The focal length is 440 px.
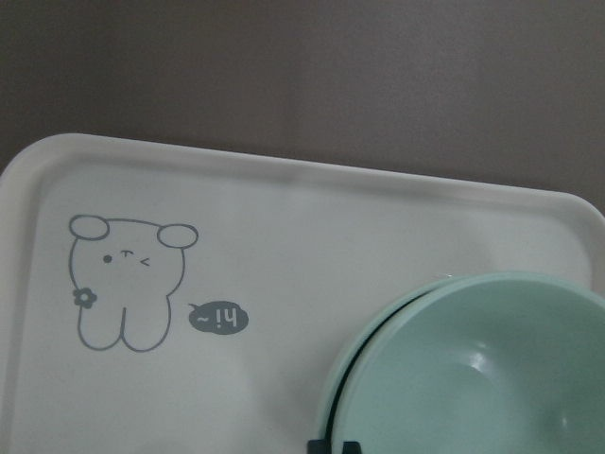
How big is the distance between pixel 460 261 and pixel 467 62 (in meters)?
0.11

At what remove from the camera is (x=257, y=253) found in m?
0.22

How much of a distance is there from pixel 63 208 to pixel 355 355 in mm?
154

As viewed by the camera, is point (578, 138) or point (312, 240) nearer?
point (312, 240)

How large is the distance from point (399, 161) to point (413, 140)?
0.01 metres

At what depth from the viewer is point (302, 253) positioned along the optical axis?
0.726 ft

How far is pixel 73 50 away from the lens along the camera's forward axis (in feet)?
0.70

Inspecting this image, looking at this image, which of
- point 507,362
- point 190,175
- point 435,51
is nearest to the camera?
point 507,362

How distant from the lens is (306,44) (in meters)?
0.23

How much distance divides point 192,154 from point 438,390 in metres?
0.16

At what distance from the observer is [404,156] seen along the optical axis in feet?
0.76

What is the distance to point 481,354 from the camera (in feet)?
0.65

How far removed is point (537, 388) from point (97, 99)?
244 millimetres

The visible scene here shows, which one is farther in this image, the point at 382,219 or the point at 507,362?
the point at 382,219

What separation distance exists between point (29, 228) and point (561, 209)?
0.27m

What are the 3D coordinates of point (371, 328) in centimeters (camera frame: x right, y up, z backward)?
(3.3, -4.8, -21.1)

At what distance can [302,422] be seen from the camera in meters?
0.22

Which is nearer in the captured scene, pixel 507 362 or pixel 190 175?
pixel 507 362

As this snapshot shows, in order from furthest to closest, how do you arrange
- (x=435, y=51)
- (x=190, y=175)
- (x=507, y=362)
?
(x=435, y=51) → (x=190, y=175) → (x=507, y=362)

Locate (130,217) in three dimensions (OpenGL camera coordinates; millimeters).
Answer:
(-83, 6, -212)

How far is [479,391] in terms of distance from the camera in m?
0.20

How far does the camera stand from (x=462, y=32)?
9.43 inches

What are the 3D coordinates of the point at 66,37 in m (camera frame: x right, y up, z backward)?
(-0.115, 0.094, -0.213)
